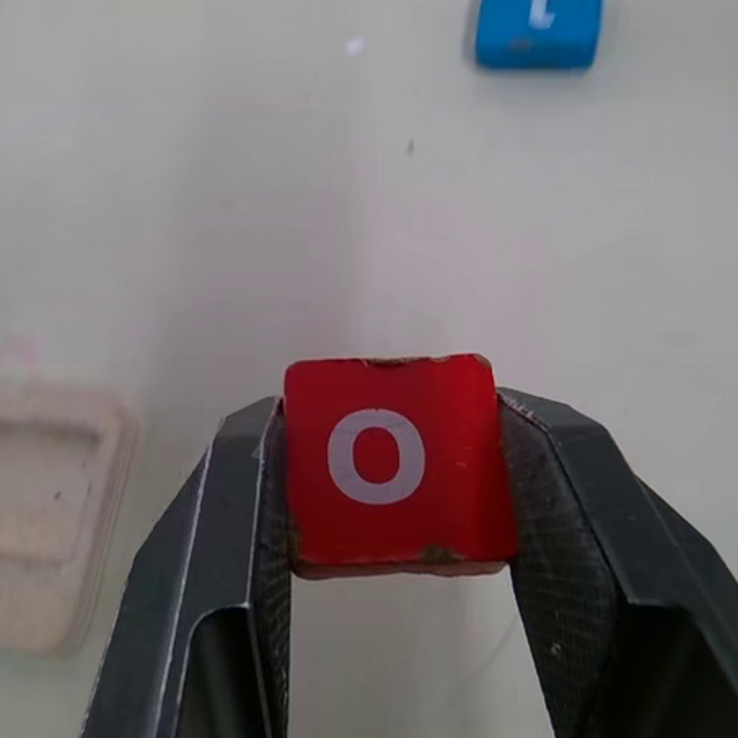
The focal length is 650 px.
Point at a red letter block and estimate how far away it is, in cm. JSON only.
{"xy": [398, 476], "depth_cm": 9.3}
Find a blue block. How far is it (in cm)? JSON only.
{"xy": [522, 33], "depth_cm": 16.6}
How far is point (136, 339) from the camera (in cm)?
16.7
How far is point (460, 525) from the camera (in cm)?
8.9
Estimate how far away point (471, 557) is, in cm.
8.7
